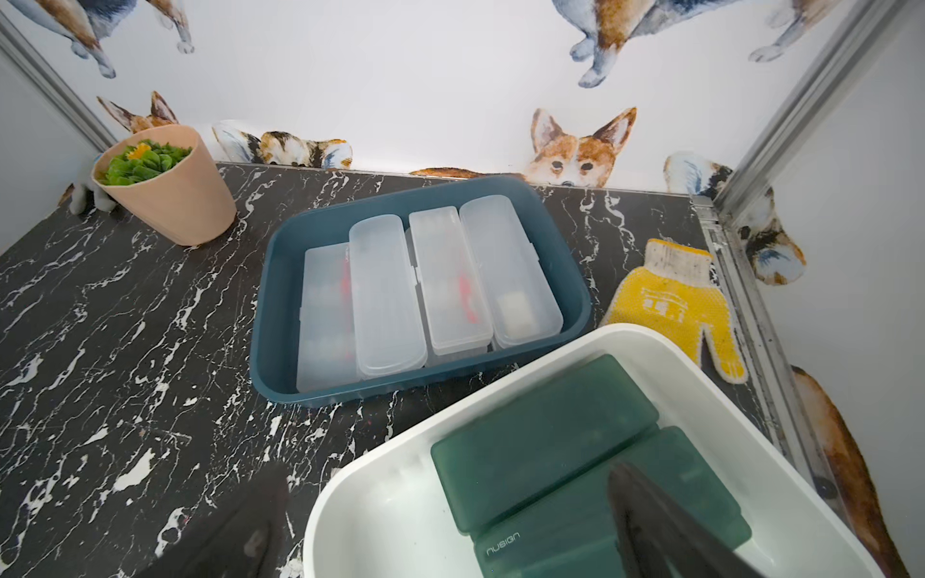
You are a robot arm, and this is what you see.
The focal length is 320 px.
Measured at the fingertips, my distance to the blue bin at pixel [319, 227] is 0.42 metres.
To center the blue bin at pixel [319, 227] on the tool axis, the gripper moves 0.18 metres to the left and 0.04 metres down.
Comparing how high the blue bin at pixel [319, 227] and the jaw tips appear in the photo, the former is higher.
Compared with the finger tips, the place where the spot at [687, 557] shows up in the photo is lower.
